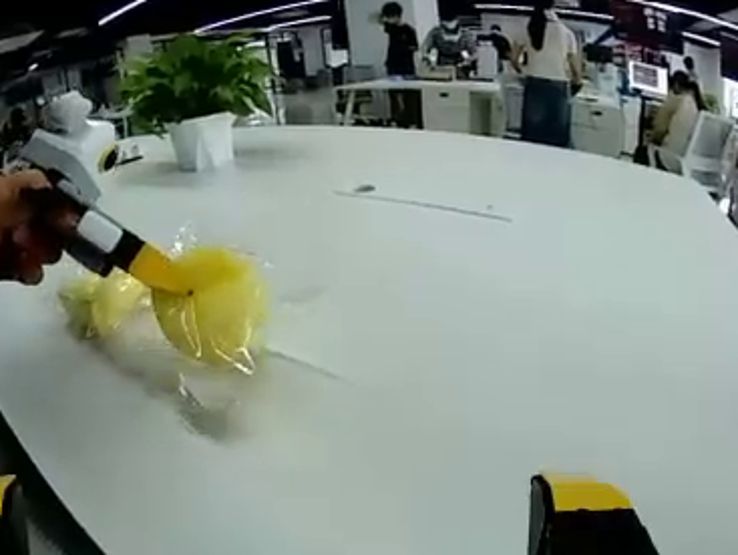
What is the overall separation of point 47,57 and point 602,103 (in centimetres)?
674.7

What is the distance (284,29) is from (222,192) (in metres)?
6.14

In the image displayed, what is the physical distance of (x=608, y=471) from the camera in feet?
0.71

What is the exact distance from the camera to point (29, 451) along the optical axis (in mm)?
212

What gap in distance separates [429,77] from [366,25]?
7.018 feet

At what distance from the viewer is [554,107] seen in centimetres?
246.1

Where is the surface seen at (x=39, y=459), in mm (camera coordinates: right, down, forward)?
(-222, 128, 207)

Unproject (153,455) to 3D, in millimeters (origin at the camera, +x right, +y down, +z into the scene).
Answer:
(-134, 115, 229)

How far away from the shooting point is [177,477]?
21.6cm

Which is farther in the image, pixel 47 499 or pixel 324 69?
pixel 324 69

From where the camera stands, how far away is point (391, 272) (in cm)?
45.6

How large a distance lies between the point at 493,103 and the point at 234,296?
3579 millimetres

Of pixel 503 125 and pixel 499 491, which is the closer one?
pixel 499 491

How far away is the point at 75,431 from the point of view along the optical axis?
9.34 inches

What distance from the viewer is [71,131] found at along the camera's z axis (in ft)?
0.87

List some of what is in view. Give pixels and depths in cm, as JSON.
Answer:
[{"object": "potted plant", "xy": [188, 87], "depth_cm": 76.5}, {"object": "white table", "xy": [539, 348], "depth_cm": 33.2}, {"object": "block", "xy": [97, 306], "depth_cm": 34.5}]

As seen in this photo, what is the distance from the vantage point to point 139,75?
2.563ft
